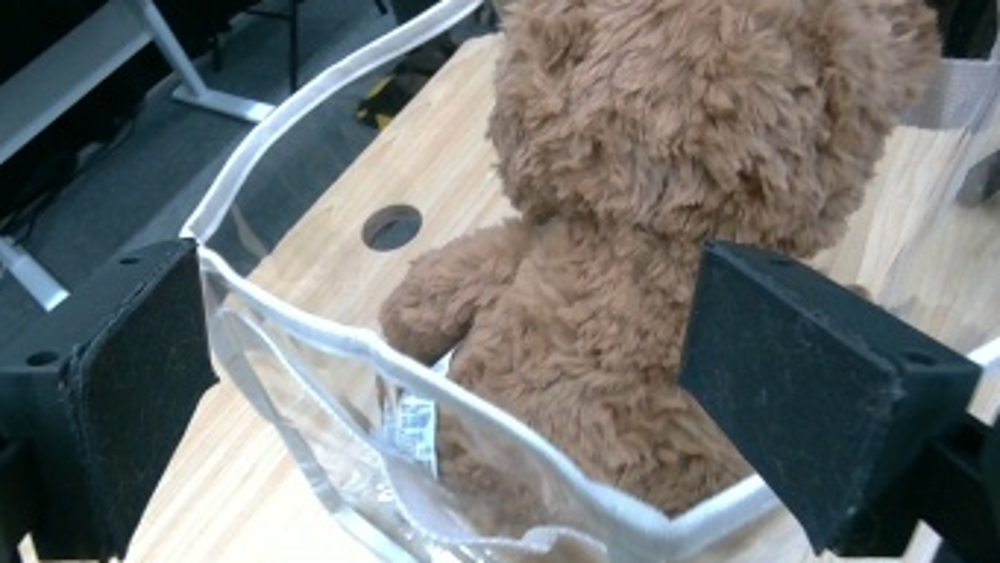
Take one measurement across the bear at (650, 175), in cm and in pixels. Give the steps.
Real size ≈ 11.9 cm
Opposite edges: (498, 105), (817, 253)
Size in the image = sqrt((817 - 498)^2 + (253 - 105)^2) = 352 px
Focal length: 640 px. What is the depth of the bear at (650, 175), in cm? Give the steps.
Distance from the camera = focal length * real size / size in the image = 640 * 11.9 / 352 = 21.6 cm
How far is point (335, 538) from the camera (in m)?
0.36
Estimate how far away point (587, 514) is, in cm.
13.0
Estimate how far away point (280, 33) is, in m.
2.23
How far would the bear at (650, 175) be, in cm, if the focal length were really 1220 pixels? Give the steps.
Distance from the camera = focal length * real size / size in the image = 1220 * 11.9 / 352 = 41.2 cm
